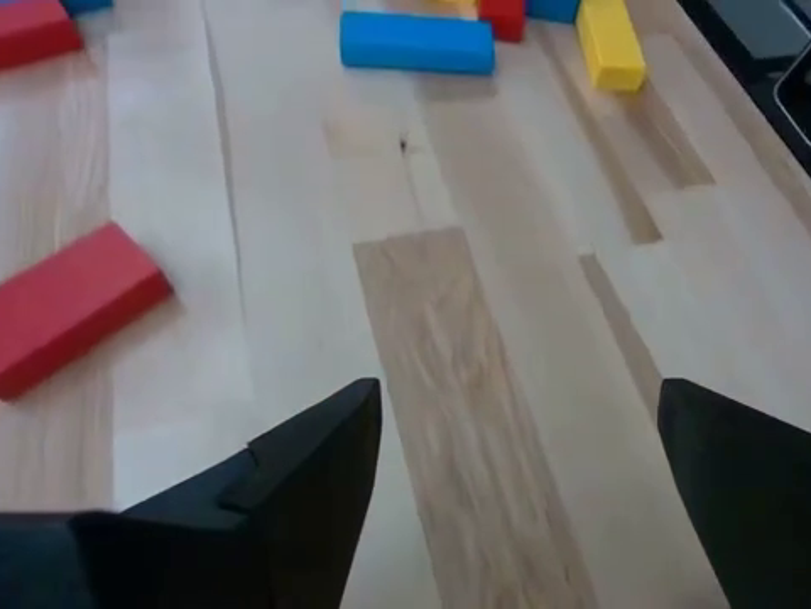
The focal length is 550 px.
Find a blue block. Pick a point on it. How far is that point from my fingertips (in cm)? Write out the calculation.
Where the fingertips would meet: at (523, 405), depth ≈ 11.0 cm
Blue block: at (391, 41), depth ≈ 26.1 cm
Forward = object depth − fingertip depth = 26.1 − 11.0 = 15.1 cm
Right of the fingertips ≈ -4.9 cm
Down from the fingertips ≈ -14.7 cm
Distance = √(forward² + right² + down²) = √(15.1² + (-4.9)² + (-14.7)²) = 21.6 cm
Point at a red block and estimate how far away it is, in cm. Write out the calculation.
Pixel: (26, 327)
Edge pixels: (27, 270), (81, 354)
Apparent size = √((81 − 27)² + (354 − 270)²) = 100 px
Physical size ≈ 3.3 cm
Distance from the camera = focal length × physical size / apparent size = 550 × 3.3 / 100 = 18.1 cm
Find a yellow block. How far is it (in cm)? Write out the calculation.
Pixel: (609, 43)
Edge pixels: (583, 53), (636, 37)
Apparent size = √((636 − 583)² + (53 − 37)²) = 55 px
Physical size ≈ 2.8 cm
Distance from the camera = focal length × physical size / apparent size = 550 × 2.8 / 55 = 28.0 cm
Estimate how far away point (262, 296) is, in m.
0.202
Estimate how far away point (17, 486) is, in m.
0.161
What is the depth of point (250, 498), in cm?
6.0
